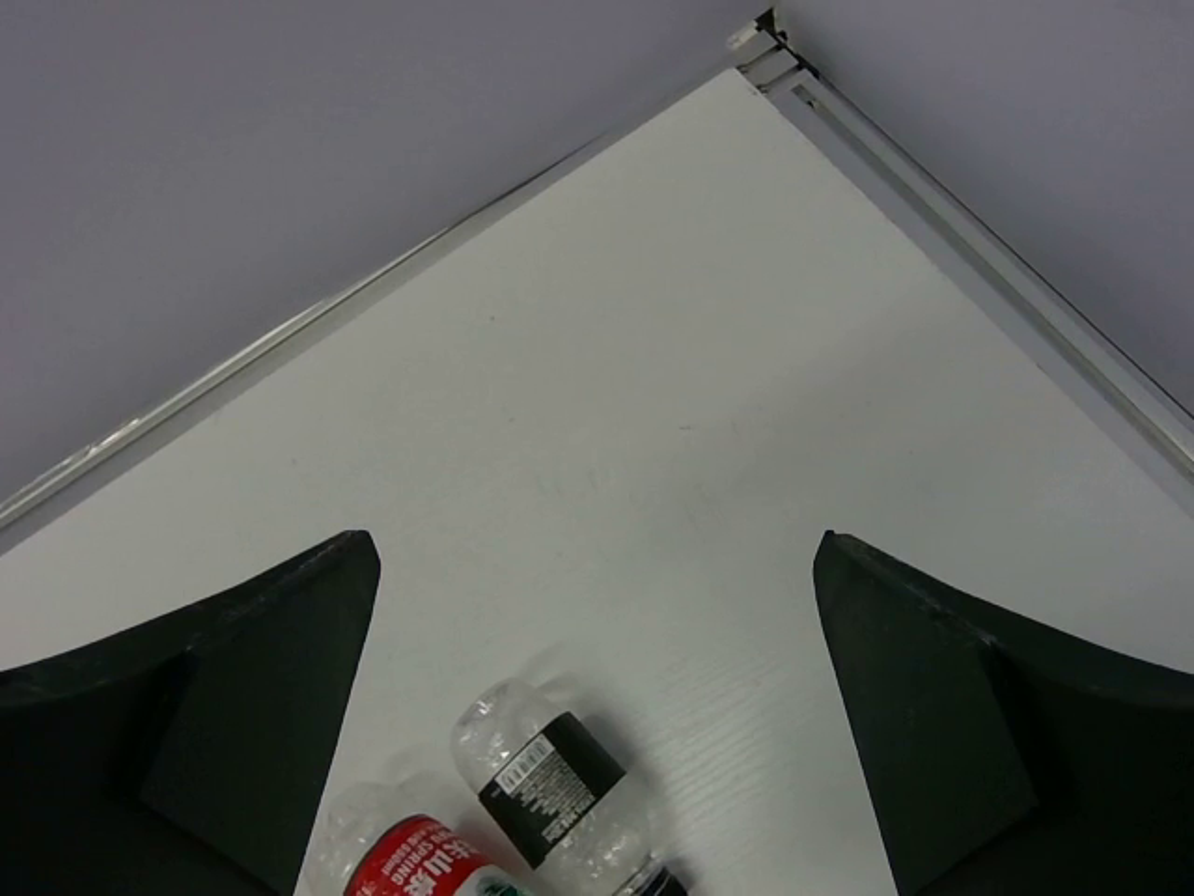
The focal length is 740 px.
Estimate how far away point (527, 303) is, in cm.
52.9
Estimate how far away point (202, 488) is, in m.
0.569
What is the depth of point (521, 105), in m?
0.541
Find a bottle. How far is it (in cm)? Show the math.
Pixel: (562, 798)
Opposite edges: (522, 854), (615, 762)
Apparent size = √((615 - 522)² + (854 - 762)²) = 131 px
Real size ≈ 5.9 cm
Depth = focal length × real size / apparent size = 740 × 5.9 / 131 = 33.3 cm
